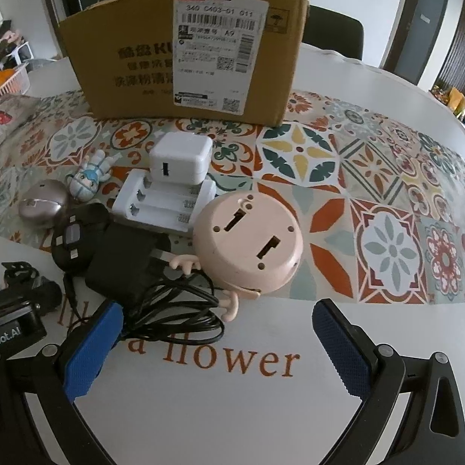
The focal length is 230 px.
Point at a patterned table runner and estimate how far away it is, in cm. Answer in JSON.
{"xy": [383, 186], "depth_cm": 19.8}
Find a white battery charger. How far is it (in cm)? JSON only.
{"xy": [160, 205], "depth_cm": 18.0}
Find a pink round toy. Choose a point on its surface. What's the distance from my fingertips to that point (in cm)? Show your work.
Where the fingertips would meet: at (219, 298), depth ≈ 12.9 cm
Pink round toy: at (247, 246), depth ≈ 13.2 cm
Ahead = object depth - fingertip depth = 13.2 - 12.9 = 0.3 cm
Right of the fingertips ≈ 1.6 cm
Down from the fingertips ≈ -3.0 cm
Total distance = √(ahead² + right² + down²) = √(0.3² + 1.6² + (-3.0)²) = 3.4 cm
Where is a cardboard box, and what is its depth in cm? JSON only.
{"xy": [184, 54], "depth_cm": 15.8}
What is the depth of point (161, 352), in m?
0.14
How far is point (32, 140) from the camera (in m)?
0.25
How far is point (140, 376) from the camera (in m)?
0.13
